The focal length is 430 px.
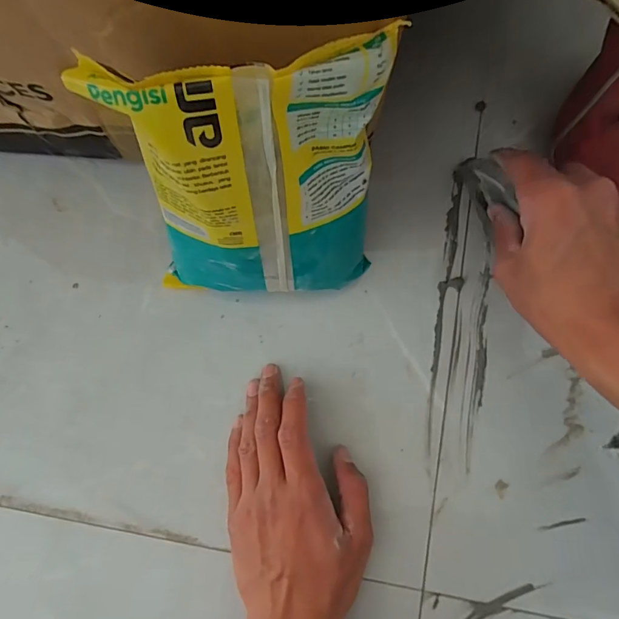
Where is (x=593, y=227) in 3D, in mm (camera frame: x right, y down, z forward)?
(152, -44, 232)

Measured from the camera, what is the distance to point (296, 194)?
0.238 m

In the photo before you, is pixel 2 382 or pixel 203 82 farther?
pixel 2 382

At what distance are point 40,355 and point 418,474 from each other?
31.0 cm

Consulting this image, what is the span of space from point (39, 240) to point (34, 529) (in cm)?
22.6

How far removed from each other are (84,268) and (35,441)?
0.140 meters

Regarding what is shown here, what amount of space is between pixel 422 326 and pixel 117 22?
0.272 m

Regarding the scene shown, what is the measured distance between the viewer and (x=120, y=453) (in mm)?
327

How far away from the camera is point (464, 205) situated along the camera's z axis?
358 mm

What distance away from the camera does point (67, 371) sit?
1.123ft

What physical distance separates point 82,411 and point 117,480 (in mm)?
60

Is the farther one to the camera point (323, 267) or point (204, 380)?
point (204, 380)

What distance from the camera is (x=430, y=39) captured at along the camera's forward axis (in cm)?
38.1

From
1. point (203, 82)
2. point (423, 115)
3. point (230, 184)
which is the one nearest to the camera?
point (203, 82)

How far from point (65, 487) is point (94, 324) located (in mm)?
123

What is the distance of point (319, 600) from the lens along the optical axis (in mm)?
268

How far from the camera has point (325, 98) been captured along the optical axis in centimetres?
20.5

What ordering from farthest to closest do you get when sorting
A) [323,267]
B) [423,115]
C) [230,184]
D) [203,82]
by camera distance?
[423,115], [323,267], [230,184], [203,82]

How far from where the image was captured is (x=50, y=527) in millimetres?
320

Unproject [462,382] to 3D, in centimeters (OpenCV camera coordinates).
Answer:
(11.8, 5.6, 33.4)

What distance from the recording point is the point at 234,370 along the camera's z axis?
1.112ft

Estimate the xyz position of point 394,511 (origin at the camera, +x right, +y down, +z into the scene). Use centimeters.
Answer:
(6.2, 14.8, 31.6)

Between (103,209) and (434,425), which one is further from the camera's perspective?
(103,209)
